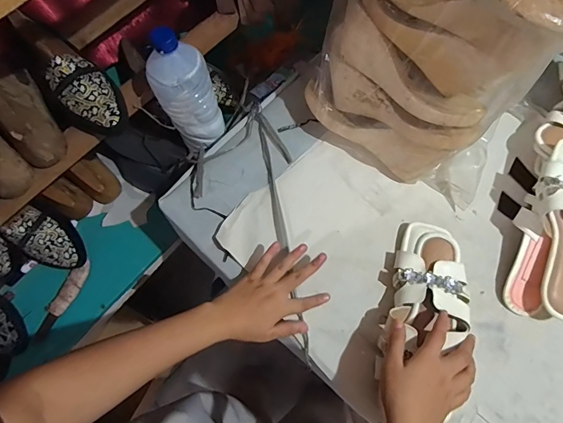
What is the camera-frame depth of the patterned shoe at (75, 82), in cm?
53.5
